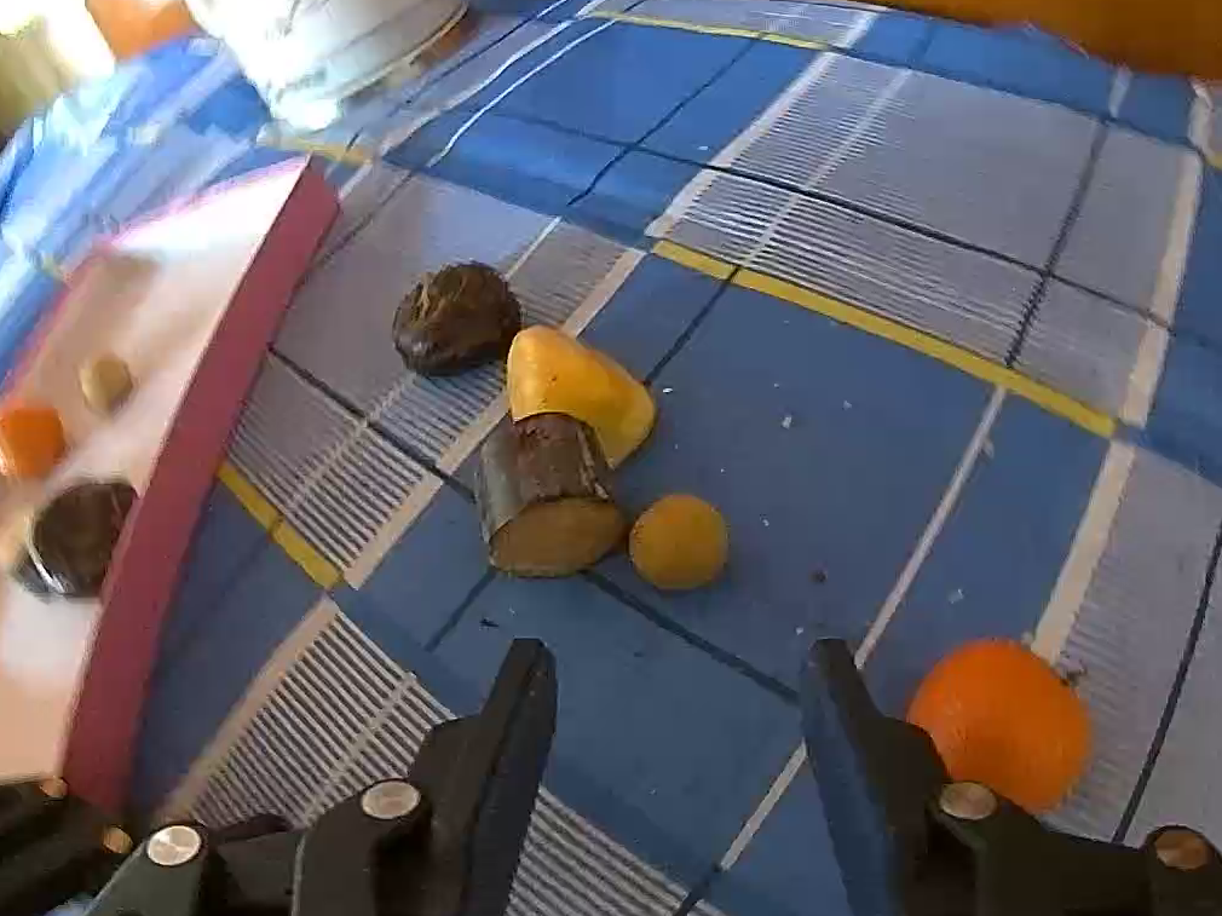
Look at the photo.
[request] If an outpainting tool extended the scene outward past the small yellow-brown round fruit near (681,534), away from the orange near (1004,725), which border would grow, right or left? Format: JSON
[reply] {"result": "left"}
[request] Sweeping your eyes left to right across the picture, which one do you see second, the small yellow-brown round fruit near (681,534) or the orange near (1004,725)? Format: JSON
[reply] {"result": "the orange"}
